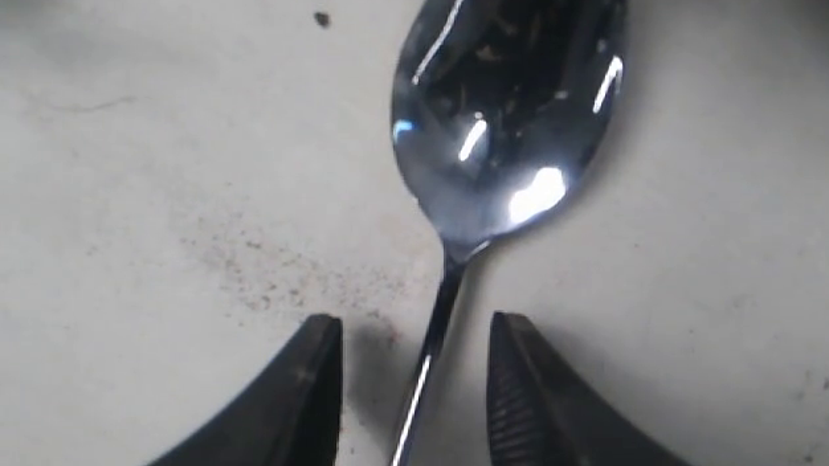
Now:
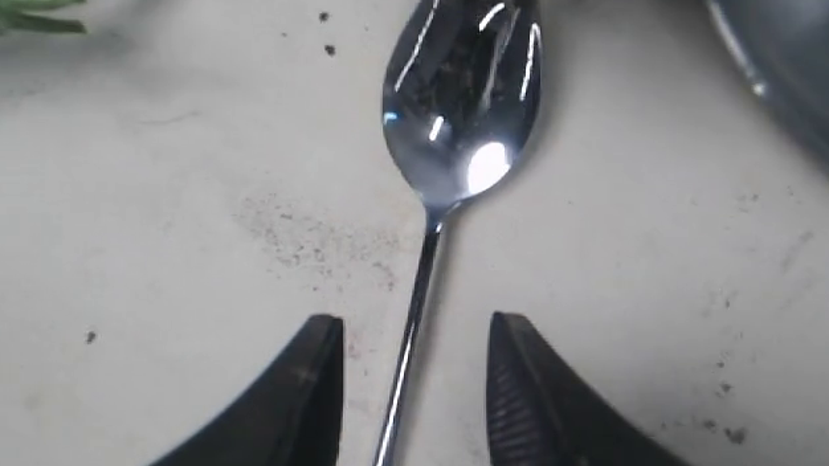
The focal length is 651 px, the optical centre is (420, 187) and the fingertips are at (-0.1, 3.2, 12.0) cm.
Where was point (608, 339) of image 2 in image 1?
[672, 421]
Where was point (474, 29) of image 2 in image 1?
[530, 0]
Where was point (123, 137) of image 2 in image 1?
[32, 126]
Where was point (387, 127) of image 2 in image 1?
[398, 139]
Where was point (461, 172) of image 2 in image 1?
[495, 200]
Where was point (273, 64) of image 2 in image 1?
[241, 34]
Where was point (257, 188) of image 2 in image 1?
[215, 205]
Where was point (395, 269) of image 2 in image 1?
[398, 321]
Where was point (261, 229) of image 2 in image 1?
[219, 261]
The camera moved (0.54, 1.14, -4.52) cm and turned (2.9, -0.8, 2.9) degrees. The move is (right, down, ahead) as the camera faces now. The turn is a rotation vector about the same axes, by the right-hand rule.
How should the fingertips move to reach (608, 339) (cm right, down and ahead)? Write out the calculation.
Same point in image 1: (672, 421)
Lens distortion: small
Corrected for the turn = (672, 421) rotated by (-2.9, 0.8, -2.9) degrees = (700, 447)
Disparity in y = 447 - 339 = 108 px
Pixels from centre = 447 - 187 = 260 px
Depth = (focal length * move down - pixels from centre * move ahead) / disparity = (651 * 1.14 - 260 * (-4.52)) / 108 = (742.14 - (-1175.2)) / 108 = 1917.34 / 108 = 17.8 cm
Right of the camera = (x - centre x) * depth / focal length = (608 - 420) * 17.8 / 651 = 5.1 cm
Down from the camera = (y - centre y) * depth / focal length = (339 - 187) * 17.8 / 651 = 4.2 cm
Offset = (right, down, depth) - fingertips = (5.1, 4.2, 17.8) - (-0.1, 3.2, 12.0) = (5.2, 1.0, 5.8) cm
If I closed now, would that point be between the fingertips? no
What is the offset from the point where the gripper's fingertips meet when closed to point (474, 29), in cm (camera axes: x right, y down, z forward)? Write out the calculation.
Same point in image 1: (530, 0)
Lens distortion: small
Corrected for the turn = (530, 0) rotated by (-2.9, 0.8, -2.9) degrees = (529, 29)
Disparity in x = 529 - 474 = 55 px
Pixels from centre = 529 - 420 = 109 px
Depth = (focal length * move right - pixels from centre * move ahead) / disparity = (651 * 0.54 - 109 * (-4.52)) / 55 = (351.54 - (-492.68)) / 55 = 844.22 / 55 = 15.3 cm
Right of the camera = (x - centre x) * depth / focal length = (474 - 420) * 15.3 / 651 = 1.3 cm
Down from the camera = (y - centre y) * depth / focal length = (29 - 187) * 15.3 / 651 = -3.7 cm
Offset = (right, down, depth) - fingertips = (1.3, -3.7, 15.3) - (-0.1, 3.2, 12.0) = (1.4, -6.9, 3.3) cm
If I closed now, would that point be between the fingertips? no
